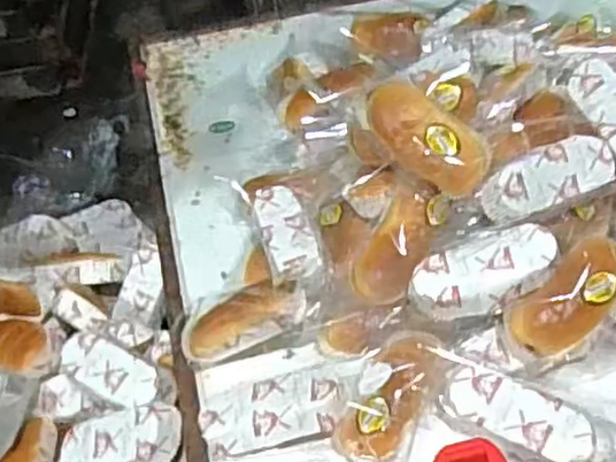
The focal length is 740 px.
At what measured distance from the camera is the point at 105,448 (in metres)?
0.77

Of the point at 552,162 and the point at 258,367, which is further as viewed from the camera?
the point at 258,367

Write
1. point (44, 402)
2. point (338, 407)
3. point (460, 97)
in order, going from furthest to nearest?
point (44, 402), point (460, 97), point (338, 407)

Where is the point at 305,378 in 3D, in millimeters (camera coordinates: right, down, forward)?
(-2, 143, 714)

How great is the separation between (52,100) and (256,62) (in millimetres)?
694

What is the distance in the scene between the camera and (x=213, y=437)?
716 millimetres

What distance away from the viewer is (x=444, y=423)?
2.380 feet

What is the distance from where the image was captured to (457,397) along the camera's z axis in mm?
676

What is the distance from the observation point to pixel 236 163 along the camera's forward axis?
1073mm

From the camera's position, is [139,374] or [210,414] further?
[139,374]

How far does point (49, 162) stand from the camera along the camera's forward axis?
145.8 cm

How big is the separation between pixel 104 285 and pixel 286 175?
277 millimetres

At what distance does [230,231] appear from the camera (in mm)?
969

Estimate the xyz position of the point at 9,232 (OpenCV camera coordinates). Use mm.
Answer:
(-398, 4, 1041)

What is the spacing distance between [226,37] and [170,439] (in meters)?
0.85

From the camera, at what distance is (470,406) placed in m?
0.67

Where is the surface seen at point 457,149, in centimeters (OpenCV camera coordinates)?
(14.6, -7.9, 71.4)

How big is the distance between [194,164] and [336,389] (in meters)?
0.49

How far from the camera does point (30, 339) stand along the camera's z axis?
896 millimetres

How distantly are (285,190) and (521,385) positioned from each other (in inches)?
14.65

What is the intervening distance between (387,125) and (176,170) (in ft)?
1.40

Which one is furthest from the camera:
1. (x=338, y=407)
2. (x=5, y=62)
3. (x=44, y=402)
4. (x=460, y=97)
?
(x=5, y=62)

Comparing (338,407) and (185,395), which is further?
(185,395)
